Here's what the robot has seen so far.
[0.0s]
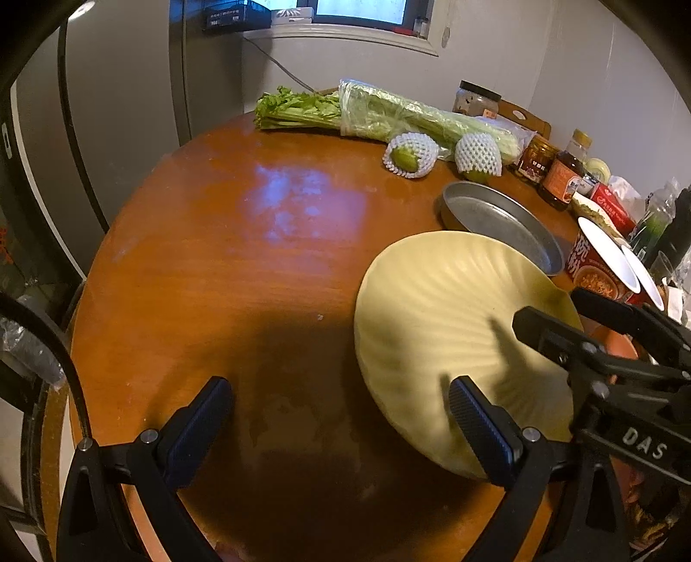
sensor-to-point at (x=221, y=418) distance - 9.3 centimeters
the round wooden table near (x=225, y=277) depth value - 15.5 centimeters
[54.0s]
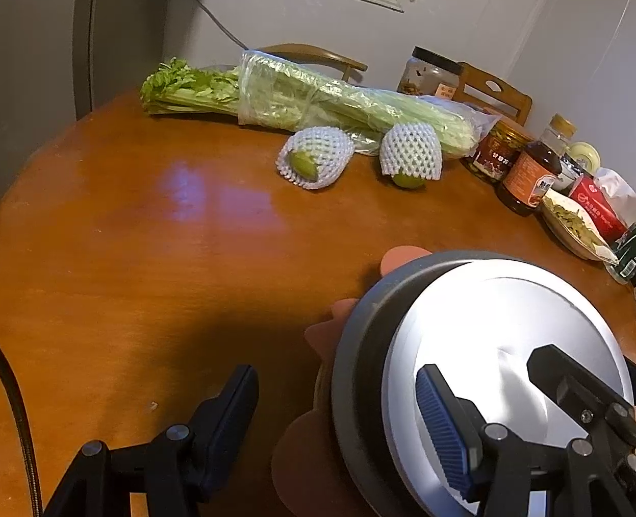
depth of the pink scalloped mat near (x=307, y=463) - 9.5 centimeters
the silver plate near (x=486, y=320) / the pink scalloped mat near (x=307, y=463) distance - 9.5 centimeters
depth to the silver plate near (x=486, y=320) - 12.1 centimeters
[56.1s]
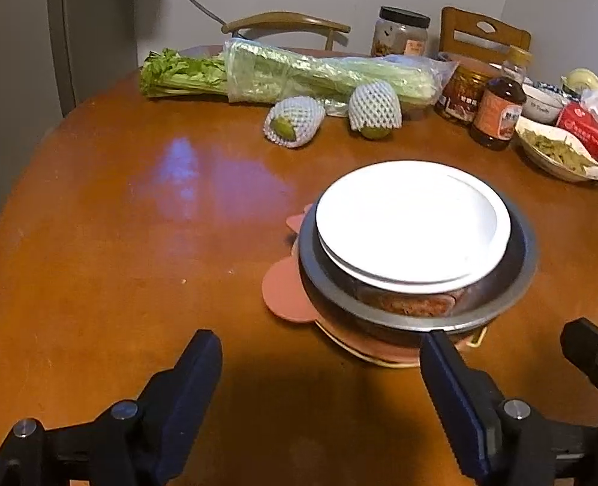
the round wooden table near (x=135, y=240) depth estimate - 27.2 centimeters
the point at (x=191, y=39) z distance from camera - 123.5 centimeters
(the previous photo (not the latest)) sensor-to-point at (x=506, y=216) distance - 34.6 centimeters
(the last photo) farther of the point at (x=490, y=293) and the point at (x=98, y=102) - The point at (x=98, y=102)
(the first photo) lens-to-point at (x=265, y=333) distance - 13.6 centimeters
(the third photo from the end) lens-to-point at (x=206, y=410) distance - 8.2 centimeters
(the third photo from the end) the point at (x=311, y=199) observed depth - 21.7 centimeters
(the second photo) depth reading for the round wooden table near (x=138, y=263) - 17.8 centimeters
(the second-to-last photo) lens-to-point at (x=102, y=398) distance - 11.7 centimeters
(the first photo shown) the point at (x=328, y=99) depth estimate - 28.0 centimeters
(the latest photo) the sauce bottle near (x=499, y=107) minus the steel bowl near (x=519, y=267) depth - 24.3 centimeters
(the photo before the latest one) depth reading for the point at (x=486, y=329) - 12.4 centimeters
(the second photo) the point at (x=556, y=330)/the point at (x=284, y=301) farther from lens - The point at (x=284, y=301)
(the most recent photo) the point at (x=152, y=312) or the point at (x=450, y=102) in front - The point at (x=152, y=312)
